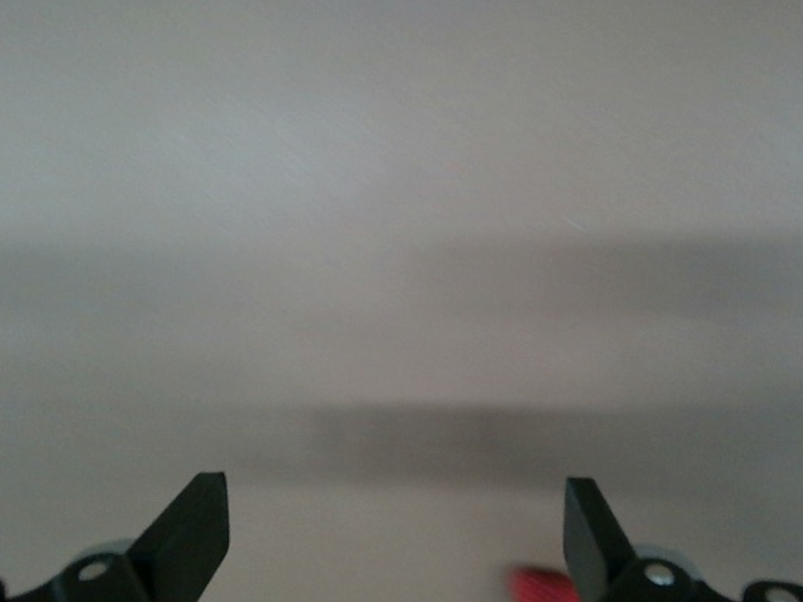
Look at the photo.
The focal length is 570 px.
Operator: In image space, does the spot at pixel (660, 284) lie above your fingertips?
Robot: Yes.
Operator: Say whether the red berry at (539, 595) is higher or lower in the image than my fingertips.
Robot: In the image, the red berry at (539, 595) appears lower than the fingertips.
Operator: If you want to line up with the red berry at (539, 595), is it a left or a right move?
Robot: For the red berry at (539, 595), it's right.
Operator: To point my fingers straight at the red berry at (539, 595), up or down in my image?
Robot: Down, as the camera sees it.
